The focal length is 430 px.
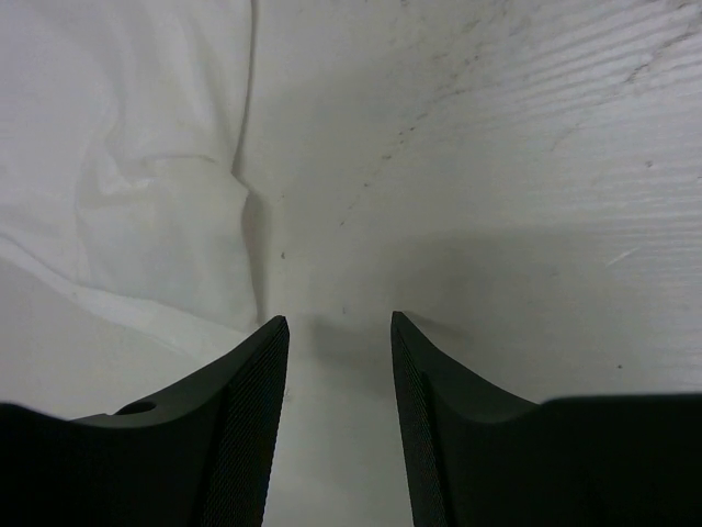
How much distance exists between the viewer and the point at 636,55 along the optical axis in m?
0.111

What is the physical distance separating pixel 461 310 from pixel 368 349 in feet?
0.130

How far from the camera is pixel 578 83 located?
11.7cm

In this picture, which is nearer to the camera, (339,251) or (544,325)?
(544,325)

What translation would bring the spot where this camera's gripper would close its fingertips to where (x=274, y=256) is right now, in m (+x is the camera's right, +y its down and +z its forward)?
(-0.027, -0.024, 0.026)

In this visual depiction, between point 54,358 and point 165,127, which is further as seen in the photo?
point 54,358

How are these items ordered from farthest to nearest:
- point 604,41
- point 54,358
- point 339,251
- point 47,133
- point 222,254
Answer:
point 54,358 → point 47,133 → point 222,254 → point 339,251 → point 604,41

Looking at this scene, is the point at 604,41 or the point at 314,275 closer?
the point at 604,41

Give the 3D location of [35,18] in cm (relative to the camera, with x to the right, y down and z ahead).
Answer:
(-16.1, -12.7, 21.7)

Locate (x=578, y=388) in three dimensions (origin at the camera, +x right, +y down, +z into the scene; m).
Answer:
(0.069, 0.037, 0.131)

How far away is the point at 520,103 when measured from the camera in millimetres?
125

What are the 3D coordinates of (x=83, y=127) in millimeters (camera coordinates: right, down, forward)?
(-136, -70, 215)

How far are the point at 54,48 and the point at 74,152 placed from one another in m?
0.051

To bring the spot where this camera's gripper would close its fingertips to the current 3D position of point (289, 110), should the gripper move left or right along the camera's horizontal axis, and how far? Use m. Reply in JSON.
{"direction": "left", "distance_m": 0.019}

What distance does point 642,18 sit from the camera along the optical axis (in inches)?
4.28

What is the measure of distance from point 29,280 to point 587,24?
312 millimetres

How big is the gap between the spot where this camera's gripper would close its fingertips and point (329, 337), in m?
0.022

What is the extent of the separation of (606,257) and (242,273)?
134mm

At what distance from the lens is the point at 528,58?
0.122 m

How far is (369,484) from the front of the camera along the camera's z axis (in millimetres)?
173

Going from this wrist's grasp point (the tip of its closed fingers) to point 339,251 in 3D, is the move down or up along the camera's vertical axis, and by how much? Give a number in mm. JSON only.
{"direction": "up", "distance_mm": 25}

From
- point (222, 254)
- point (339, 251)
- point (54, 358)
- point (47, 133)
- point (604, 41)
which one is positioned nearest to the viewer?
point (604, 41)

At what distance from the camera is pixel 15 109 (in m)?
0.239

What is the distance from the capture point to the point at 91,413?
0.847 feet

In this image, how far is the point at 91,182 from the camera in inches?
8.67

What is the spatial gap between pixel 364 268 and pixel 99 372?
18.6cm

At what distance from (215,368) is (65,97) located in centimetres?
20.0
